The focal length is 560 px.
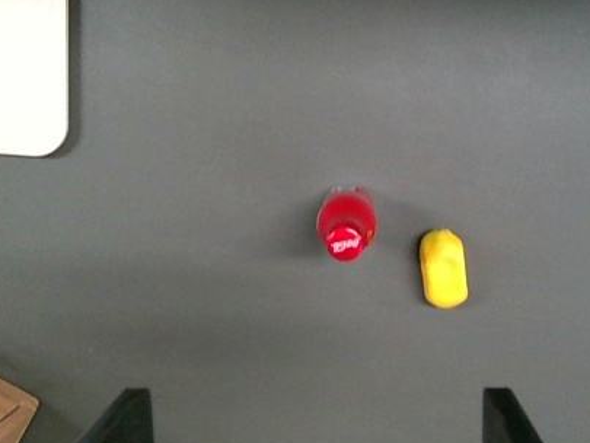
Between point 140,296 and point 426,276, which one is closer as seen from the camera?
point 426,276

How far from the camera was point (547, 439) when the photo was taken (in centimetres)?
61.6

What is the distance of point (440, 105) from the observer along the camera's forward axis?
22.21 inches

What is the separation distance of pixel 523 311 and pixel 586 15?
315 millimetres

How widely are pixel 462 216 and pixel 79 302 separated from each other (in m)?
0.426

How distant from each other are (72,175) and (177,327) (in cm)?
19.7

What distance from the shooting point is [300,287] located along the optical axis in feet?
2.006

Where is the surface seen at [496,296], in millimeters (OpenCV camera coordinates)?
(217, 81, 593)

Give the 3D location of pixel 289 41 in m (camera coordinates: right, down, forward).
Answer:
(-0.006, -0.183, 0.568)

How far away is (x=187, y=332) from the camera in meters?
0.632

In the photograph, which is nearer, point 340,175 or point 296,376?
point 340,175

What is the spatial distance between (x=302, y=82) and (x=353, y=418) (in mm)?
374

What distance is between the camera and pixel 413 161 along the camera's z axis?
57.6cm

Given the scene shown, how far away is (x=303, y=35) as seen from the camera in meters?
0.565

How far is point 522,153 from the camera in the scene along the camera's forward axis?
564 millimetres

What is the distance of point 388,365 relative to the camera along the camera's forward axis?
617mm

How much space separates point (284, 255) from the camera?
0.607 metres

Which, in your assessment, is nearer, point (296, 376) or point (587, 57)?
point (587, 57)

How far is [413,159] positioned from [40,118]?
1.280ft

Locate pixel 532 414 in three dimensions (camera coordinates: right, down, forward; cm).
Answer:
(26.6, 21.7, 61.2)

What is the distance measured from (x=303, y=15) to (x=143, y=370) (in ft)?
1.384
